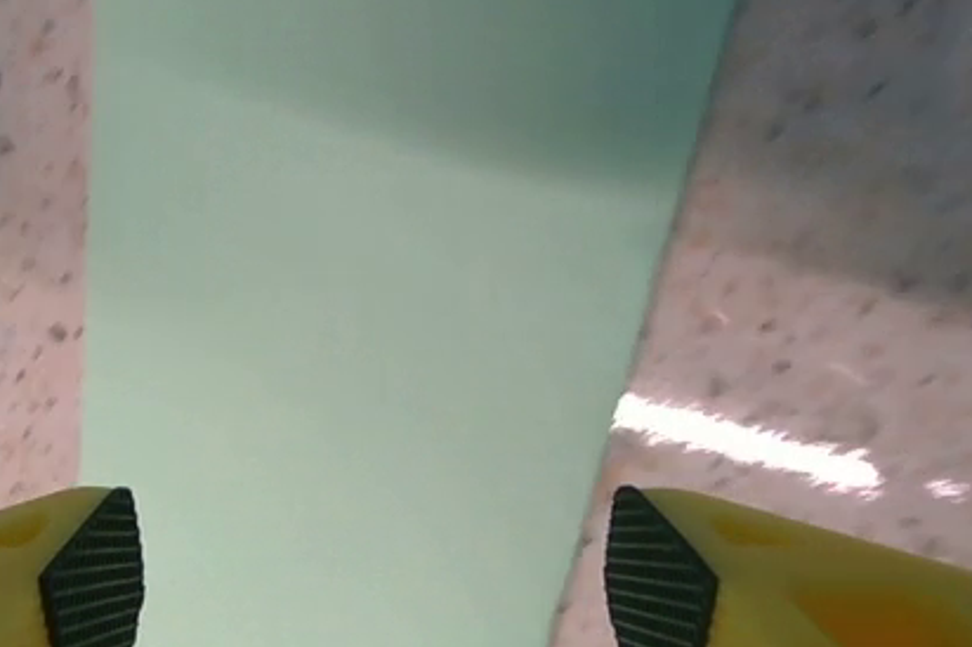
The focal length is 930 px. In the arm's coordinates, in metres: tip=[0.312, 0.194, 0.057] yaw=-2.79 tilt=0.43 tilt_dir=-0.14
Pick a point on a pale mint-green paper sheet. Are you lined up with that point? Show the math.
Pale mint-green paper sheet: at (411, 8)
Where the gripper would land: (497, 339)
Gap right in the image ≈ -0.013 m
Gap up in the image ≈ 0.048 m
Image right, in the arm's axes = (cos(yaw), sin(yaw)) = (cos(-2.79), sin(-2.79)) = (-0.939, -0.344)
Image up, in the arm's axes = (-sin(yaw), cos(yaw)) = (0.344, -0.939)
Move = gap right × image right + gap up × image up = -0.013 × (-0.939, -0.344) + 0.048 × (0.344, -0.939) = (0.029, -0.041) m
New position = tip + move = (0.312, 0.194) + (0.029, -0.041) = (0.341, 0.153) m
Length of the move = √(0.029² + (-0.041)²) = 0.050 m
Lined up (within 0.02 m)? 0.050 ≥ 0.02, so no
